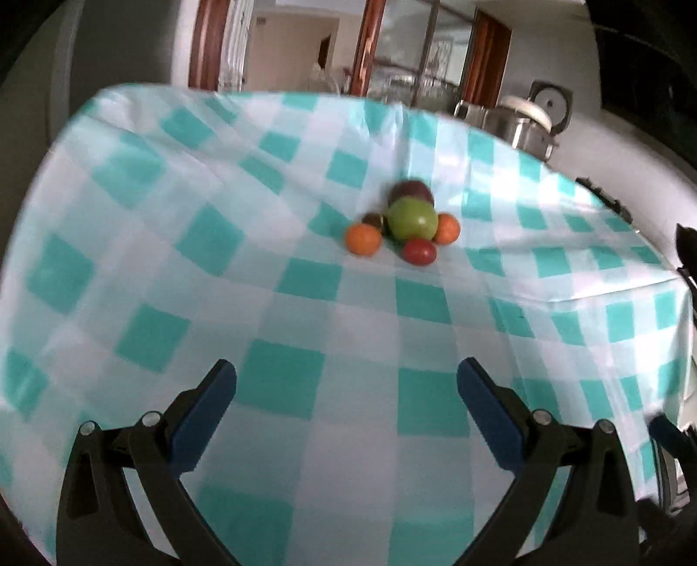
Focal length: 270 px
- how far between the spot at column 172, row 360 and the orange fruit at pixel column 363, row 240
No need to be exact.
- About 9in, straight-line.
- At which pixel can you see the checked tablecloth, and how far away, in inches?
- column 288, row 383, 7in
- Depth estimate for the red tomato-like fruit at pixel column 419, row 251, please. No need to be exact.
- About 11in.
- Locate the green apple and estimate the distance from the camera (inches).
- column 412, row 219, 12in
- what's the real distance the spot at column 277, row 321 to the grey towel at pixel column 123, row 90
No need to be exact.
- This image doesn't seem to have a grey towel in it.
